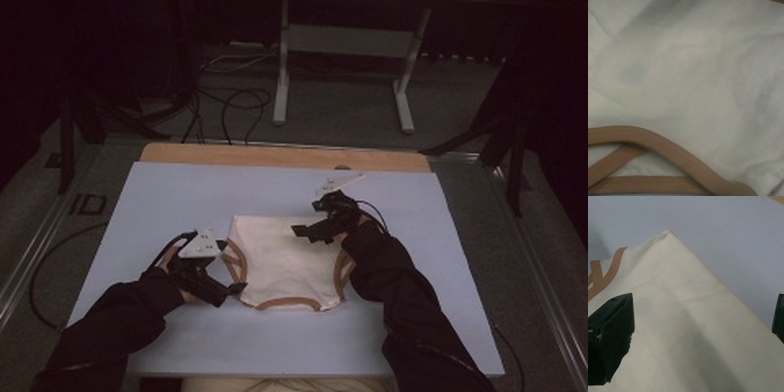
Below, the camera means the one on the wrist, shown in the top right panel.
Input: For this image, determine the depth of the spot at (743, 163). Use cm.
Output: 16.5
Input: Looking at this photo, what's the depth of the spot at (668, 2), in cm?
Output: 25.8
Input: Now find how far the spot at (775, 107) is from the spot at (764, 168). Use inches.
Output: 1.9
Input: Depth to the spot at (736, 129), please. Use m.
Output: 0.178
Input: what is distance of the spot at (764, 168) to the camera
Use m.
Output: 0.163
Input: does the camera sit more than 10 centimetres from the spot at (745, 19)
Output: yes
